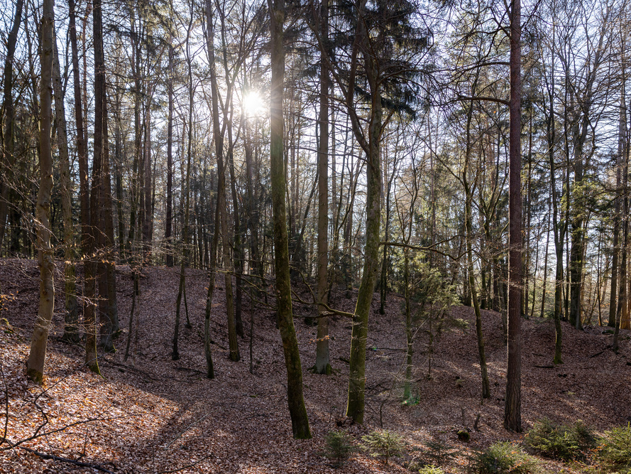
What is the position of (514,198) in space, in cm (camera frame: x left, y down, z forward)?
(-493, -95, 901)

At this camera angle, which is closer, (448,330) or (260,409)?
(260,409)

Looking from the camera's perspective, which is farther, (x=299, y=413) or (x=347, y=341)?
(x=347, y=341)

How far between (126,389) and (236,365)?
529 cm

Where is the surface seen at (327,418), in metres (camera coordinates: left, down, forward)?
(-0.30, 4.53, 9.10)

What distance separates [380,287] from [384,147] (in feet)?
31.3

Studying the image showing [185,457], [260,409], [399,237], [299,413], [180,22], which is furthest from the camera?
[399,237]

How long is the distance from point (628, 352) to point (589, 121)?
9.42 m

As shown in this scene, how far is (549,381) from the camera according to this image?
13.3 meters

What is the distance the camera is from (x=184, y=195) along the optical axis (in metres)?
23.7

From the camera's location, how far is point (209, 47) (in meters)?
12.0

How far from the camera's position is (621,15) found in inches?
329

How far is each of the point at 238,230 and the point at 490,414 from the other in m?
10.7

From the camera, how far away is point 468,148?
36.4ft

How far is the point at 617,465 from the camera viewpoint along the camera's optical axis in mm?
6569

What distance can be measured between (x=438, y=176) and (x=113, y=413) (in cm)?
1304

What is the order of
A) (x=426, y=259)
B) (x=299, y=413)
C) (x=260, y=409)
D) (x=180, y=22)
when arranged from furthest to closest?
1. (x=426, y=259)
2. (x=180, y=22)
3. (x=260, y=409)
4. (x=299, y=413)

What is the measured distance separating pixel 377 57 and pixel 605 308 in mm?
36712

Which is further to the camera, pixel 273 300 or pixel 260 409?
pixel 273 300

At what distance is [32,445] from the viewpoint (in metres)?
4.52

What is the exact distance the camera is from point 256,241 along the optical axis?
38.1ft

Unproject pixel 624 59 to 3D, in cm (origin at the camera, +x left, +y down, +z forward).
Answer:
(-781, -449, 917)

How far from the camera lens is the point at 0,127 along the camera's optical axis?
9.74 m
